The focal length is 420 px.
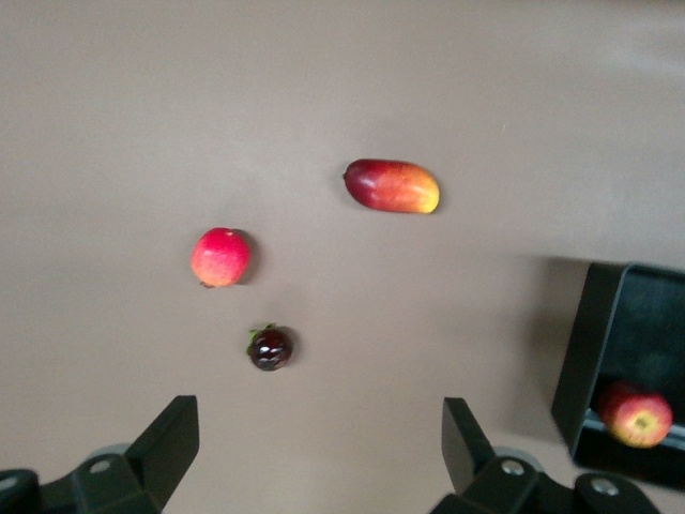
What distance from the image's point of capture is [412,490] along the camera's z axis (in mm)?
606

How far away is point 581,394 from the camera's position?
475 millimetres

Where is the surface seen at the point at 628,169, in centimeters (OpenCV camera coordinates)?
(35.3, -11.5, 51.3)

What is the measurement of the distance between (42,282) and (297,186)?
44.4 centimetres

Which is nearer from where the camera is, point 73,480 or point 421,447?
point 73,480

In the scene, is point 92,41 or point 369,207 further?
point 92,41

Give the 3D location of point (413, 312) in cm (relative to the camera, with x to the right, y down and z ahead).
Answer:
(9.4, 7.0, 57.4)

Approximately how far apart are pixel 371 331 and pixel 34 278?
1.779 feet

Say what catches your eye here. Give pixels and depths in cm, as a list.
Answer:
- box (597, 343): 45.9 cm
- apple (639, 417): 47.5 cm

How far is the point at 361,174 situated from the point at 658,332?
43.4 centimetres

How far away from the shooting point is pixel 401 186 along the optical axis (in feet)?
1.652

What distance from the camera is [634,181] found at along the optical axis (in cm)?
51.3

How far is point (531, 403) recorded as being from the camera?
0.565 m

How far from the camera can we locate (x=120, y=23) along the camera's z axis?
1.917ft

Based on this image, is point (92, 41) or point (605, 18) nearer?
point (605, 18)

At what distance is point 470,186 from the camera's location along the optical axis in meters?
0.542

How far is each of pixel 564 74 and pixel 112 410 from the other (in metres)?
0.817

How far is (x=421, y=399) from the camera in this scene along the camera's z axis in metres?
0.588
